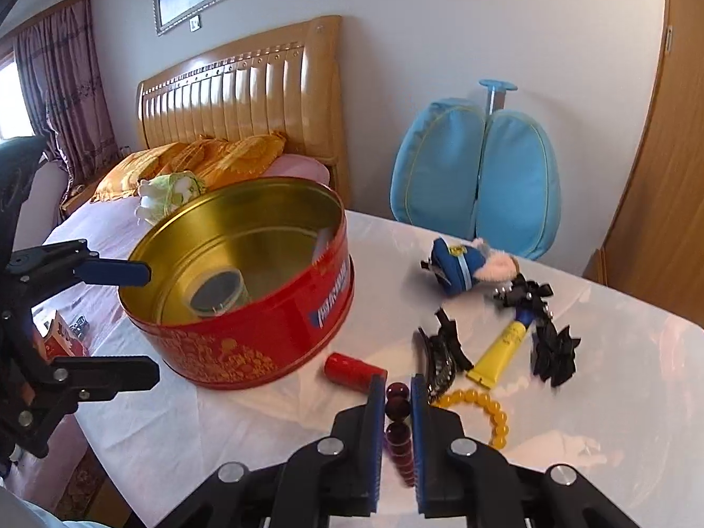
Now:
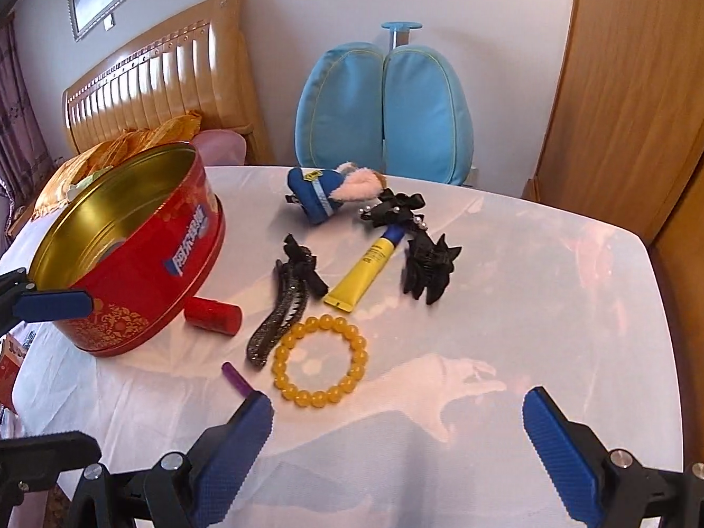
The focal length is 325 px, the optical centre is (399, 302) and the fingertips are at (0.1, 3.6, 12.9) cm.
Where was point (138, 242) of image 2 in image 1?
[290, 291]
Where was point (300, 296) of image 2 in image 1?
[450, 370]
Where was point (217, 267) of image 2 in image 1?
[348, 321]
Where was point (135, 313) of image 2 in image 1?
[267, 357]
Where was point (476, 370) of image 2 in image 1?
[587, 446]
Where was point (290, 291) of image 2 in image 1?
[445, 365]
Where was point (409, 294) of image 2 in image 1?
[538, 376]
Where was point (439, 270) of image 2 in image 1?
[566, 359]
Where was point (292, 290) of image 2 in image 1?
[446, 364]
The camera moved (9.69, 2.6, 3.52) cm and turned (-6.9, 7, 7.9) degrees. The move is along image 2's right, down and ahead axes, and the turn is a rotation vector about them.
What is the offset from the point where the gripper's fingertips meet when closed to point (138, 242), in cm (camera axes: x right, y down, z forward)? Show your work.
Same point in image 1: (290, 291)
Lens distortion: too large to triangulate
Depth by eye ≈ 19.8 cm
Right of the camera ≈ -21.3 cm
Down from the camera ≈ -5.0 cm
Offset = (right, down, depth) - fingertips = (-21.3, -5.0, 19.8) - (0.1, 3.6, 12.9) = (-21.4, -8.6, 6.9) cm
If I closed now, would that point be between the fingertips? no
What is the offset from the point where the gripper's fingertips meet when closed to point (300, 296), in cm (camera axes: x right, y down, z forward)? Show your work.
Same point in image 1: (450, 370)
Lens distortion: small
With the camera's turn undone = (450, 370) rotated by (6.9, -7, -7.9) degrees = (415, 325)
Disparity in x = 415 - 300 = 115 px
Pixels from centre = 415 - 399 = 16 px
Depth = (focal length * move right - pixels from centre * move ahead) / disparity = (325 * 9.69 - 16 * 3.52) / 115 = (3149.25 - 56.32) / 115 = 3092.93 / 115 = 26.9 cm
Right of the camera ≈ -8.5 cm
Down from the camera ≈ -0.5 cm
Offset = (right, down, depth) - fingertips = (-8.5, -0.5, 26.9) - (0.1, 3.6, 12.9) = (-8.6, -4.1, 14.0) cm
If I closed now, would that point be between the fingertips? no
